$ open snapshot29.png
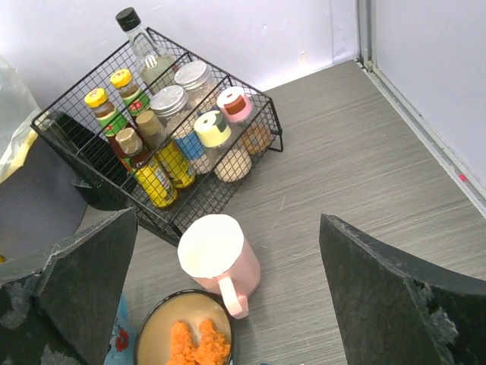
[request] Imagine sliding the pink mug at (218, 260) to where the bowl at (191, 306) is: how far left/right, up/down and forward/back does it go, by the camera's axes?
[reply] 3.6 centimeters left, 7.0 centimeters down and 5.0 centimeters forward
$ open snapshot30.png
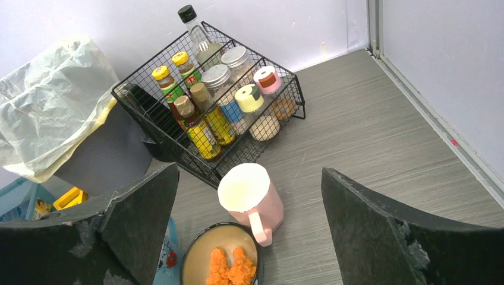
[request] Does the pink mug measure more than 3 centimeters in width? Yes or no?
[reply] Yes
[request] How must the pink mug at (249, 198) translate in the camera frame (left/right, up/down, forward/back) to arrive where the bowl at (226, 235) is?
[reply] 3.7 centimeters left, 7.1 centimeters down and 5.0 centimeters forward
